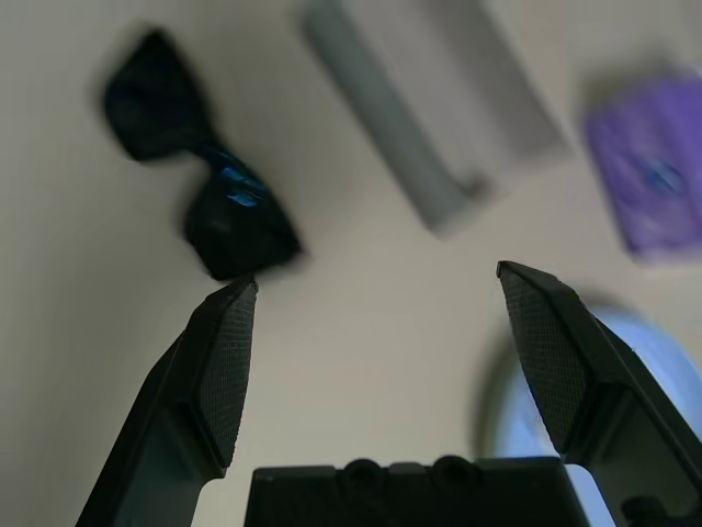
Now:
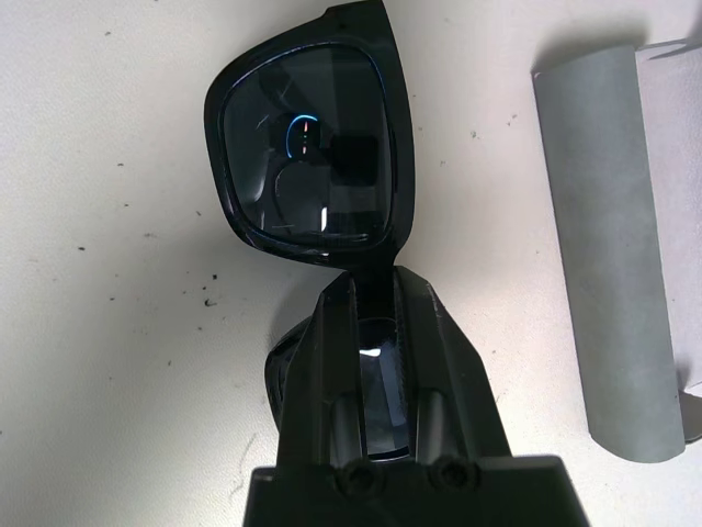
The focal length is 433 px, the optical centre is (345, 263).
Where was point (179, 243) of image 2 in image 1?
[97, 168]
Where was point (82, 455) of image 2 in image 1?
[84, 301]
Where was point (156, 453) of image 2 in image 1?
[127, 290]
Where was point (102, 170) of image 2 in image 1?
[38, 141]
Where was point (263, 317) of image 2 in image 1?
[163, 196]
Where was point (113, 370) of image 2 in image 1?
[84, 248]
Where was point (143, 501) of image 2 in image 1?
[129, 319]
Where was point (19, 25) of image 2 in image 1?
out of view
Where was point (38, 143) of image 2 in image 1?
out of view
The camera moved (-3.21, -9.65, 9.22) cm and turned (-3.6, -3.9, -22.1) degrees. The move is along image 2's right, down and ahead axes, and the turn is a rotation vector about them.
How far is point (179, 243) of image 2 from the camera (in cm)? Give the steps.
In image 1: (97, 168)
Lens distortion: small
Without the rotation = (97, 168) rotated by (3.6, 3.9, 22.1) degrees = (187, 63)
Shift in y = 63 - 243 = -180 px
Pixels from centre = 63 - 263 = -200 px
Depth = (focal length × move down - pixels from centre × move ahead) / shift = (433 × (-9.65) - (-200) × 9.22) / (-180) = (-4178.45 - (-1844)) / (-180) = -2334.45 / (-180) = 13.0 cm
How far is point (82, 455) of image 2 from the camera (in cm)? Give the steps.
In image 1: (84, 301)
Lens distortion: small
Without the rotation = (84, 301) rotated by (3.6, 3.9, 22.1) degrees = (131, 181)
Shift in y = 181 - 455 = -274 px
Pixels from centre = 181 - 263 = -82 px
Depth = (focal length × move down - pixels from centre × move ahead) / shift = (433 × (-9.65) - (-82) × 9.22) / (-274) = (-4178.45 - (-756.04)) / (-274) = -3422.41 / (-274) = 12.5 cm
